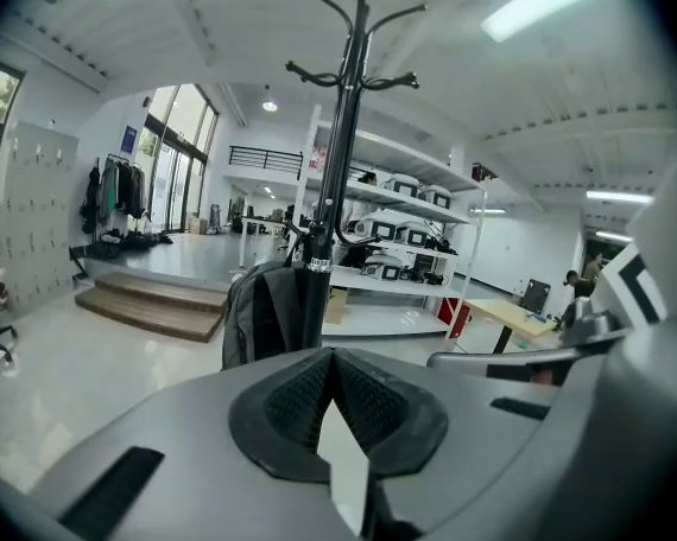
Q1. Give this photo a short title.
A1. Coat stand in a bright workshop

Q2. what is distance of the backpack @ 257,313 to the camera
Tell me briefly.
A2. About 0.33m.

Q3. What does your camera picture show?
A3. It shows a wide-angle view past a gripper of a black coat stand with a dark backpack, in a bright white room with shelves and lockers.

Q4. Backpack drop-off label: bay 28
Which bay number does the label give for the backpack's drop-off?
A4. The label gives bay 28.

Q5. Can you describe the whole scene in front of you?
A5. A black coat stand with a dark backpack stands just beyond your gripper, with white shelves holding several similar devices behind it. To the left are pale lockers, wooden steps up to a raised floor, and a rack of clothes near tall windows. On the right there is a light wooden table, with people further back.

